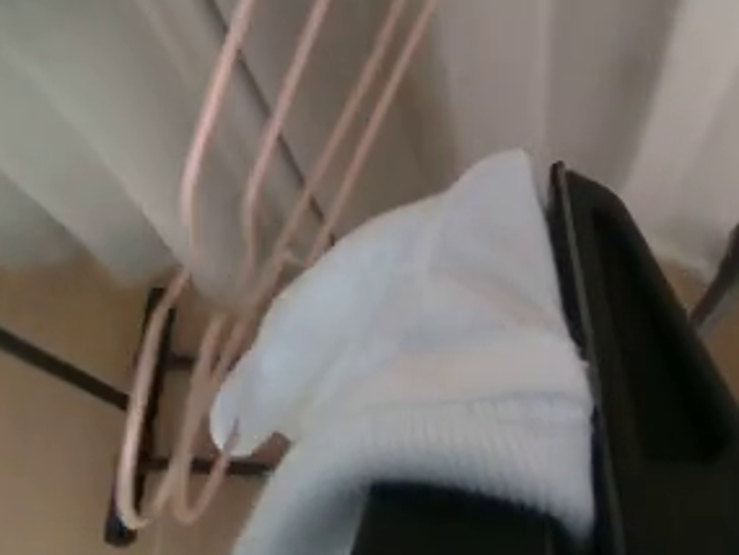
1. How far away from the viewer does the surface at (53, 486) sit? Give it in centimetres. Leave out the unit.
141.4
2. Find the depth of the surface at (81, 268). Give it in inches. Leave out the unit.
61.2
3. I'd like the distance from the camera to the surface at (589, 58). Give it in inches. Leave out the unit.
32.5
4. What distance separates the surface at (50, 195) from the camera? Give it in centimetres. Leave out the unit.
120.2
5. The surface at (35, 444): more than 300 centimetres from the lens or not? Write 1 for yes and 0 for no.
0
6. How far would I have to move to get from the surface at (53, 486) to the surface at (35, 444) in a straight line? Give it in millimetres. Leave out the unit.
77
